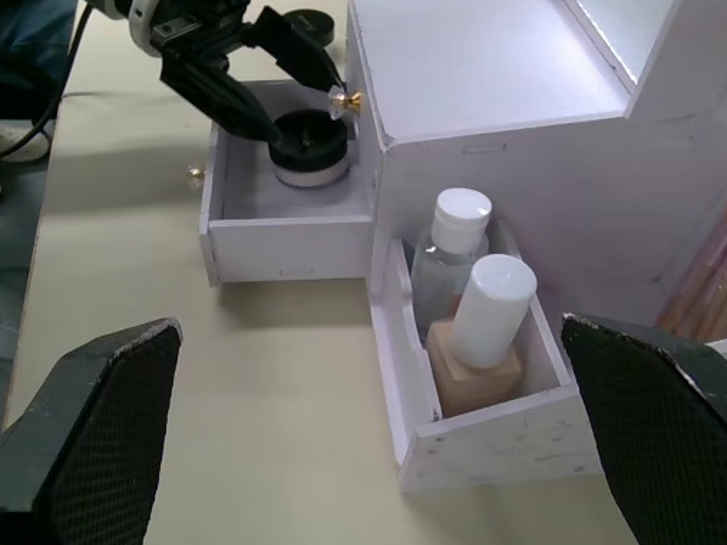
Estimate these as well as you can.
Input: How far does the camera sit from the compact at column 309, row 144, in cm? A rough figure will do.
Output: 37
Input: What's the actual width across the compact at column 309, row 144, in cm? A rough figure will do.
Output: 5
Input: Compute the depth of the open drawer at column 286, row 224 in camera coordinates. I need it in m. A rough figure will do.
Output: 0.30
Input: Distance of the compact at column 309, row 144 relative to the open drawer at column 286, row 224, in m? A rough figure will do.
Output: 0.09
